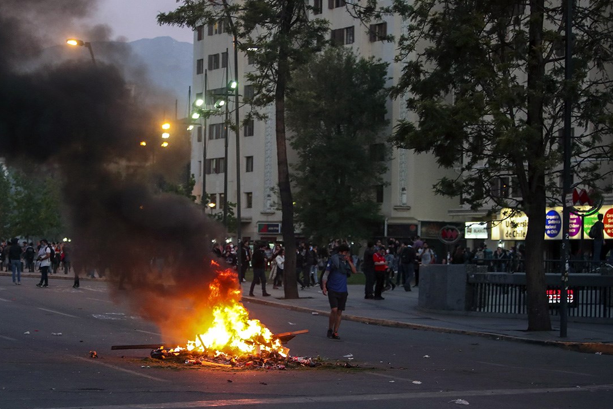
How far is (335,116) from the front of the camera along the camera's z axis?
59003mm

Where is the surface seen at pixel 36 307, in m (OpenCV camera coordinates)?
(-6.90, 2.62, 22.44)

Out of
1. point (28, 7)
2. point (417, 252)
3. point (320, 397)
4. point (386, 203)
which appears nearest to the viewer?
point (320, 397)

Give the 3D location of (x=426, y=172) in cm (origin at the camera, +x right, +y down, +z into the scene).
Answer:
(823, -221, 6083)

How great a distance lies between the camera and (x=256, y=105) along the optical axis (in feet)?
89.2

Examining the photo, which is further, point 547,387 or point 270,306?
point 270,306

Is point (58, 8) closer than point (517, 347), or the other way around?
point (58, 8)

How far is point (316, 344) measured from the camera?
51.6ft

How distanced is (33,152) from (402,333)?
9.81 m

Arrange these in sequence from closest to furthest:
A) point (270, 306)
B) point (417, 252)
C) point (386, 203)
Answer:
point (270, 306), point (417, 252), point (386, 203)

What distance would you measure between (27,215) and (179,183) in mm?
47059

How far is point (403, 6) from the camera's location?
24.1 metres

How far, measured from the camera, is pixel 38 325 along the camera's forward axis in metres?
17.7

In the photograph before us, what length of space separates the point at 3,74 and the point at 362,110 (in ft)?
159

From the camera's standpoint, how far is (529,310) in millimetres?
19018

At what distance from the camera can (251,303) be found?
2764cm

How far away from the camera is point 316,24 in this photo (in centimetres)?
2678

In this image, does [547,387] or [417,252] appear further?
[417,252]

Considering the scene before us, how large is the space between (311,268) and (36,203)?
1116 inches

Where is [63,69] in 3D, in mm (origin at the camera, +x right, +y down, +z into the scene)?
(-3360, -1861, 12140)

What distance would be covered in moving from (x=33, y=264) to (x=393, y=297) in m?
26.6

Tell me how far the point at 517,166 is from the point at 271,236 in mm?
51122

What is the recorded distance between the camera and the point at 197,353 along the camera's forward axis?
12483mm
